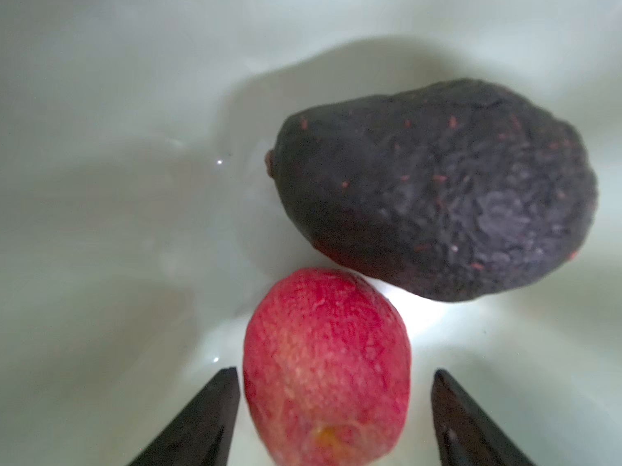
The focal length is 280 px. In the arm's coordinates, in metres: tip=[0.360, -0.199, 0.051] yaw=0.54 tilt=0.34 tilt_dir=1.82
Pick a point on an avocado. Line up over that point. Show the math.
Avocado: pixel (436, 185)
Spot straight below the gripper: (331, 388)
Gap right in the picture: about 0.022 m
Gap up in the picture: about 0.064 m
Picture right, in the arm's axes = (cos(yaw), sin(yaw)) = (cos(0.54), sin(0.54)) = (0.858, 0.514)
Picture up, in the arm's axes = (-sin(yaw), cos(yaw)) = (-0.514, 0.858)
Move = gap right * picture right + gap up * picture up = 0.022 * (0.858, 0.514) + 0.064 * (-0.514, 0.858) = (-0.014, 0.066) m
Target = tip + move = (0.360, -0.199) + (-0.014, 0.066) = (0.346, -0.133) m
Length of the move = sqrt((-0.014)^2 + 0.066^2) = 0.067 m
Lined up before moving (within 0.02 m)? 0.067 >= 0.02, so no
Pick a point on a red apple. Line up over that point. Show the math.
Red apple: pixel (327, 345)
Spot straight below the gripper: (331, 388)
Gap right in the picture: about -0.003 m
Gap up in the picture: about 0.023 m
Picture right, in the arm's axes = (cos(yaw), sin(yaw)) = (cos(0.54), sin(0.54)) = (0.858, 0.514)
Picture up, in the arm's axes = (-sin(yaw), cos(yaw)) = (-0.514, 0.858)
Move = gap right * picture right + gap up * picture up = -0.003 * (0.858, 0.514) + 0.023 * (-0.514, 0.858) = (-0.014, 0.018) m
Target = tip + move = (0.360, -0.199) + (-0.014, 0.018) = (0.346, -0.181) m
Length of the move = sqrt((-0.014)^2 + 0.018^2) = 0.023 m
Lined up before moving (within 0.02 m)? 0.023 >= 0.02, so no
